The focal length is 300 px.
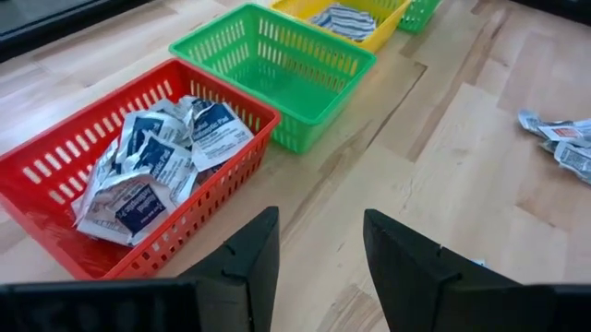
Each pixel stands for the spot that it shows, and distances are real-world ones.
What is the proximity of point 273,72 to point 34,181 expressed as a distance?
23.1 cm

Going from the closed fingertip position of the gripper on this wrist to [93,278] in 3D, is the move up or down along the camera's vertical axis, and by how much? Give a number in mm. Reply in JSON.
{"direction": "down", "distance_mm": 34}

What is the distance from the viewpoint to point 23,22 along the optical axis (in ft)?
1.062

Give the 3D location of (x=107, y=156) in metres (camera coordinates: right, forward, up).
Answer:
(-0.126, 0.195, 0.008)

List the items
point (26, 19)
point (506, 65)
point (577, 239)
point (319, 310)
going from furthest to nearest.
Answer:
point (506, 65) → point (26, 19) → point (577, 239) → point (319, 310)

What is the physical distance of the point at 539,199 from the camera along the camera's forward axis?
0.850 feet

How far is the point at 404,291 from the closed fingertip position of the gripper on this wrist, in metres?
0.040

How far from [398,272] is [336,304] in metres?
0.135

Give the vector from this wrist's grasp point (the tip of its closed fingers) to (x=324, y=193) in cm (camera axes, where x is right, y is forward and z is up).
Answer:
(1.2, 13.8, -0.1)

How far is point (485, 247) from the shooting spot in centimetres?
22.8

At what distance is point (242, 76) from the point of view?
32.6 centimetres

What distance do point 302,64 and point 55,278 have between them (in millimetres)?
273

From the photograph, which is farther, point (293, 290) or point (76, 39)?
point (76, 39)

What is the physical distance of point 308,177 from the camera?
255 mm

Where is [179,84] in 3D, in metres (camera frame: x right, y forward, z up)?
(-0.102, 0.255, 0.072)

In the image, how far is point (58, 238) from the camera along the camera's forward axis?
0.522 feet

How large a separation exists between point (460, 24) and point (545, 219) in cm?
32.0

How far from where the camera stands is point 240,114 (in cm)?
23.7

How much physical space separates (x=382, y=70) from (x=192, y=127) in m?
0.245

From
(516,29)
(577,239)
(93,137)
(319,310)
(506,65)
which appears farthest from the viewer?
(516,29)

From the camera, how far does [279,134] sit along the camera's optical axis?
25.5 centimetres

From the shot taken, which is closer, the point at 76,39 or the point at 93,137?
the point at 93,137

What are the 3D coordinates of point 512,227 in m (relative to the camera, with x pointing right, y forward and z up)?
(0.175, 0.241, -0.048)

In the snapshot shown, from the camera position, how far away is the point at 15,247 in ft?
0.669

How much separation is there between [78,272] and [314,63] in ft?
0.848

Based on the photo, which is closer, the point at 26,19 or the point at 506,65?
the point at 26,19

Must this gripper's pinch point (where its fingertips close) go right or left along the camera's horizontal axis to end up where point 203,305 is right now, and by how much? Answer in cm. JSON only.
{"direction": "left", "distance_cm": 2.3}
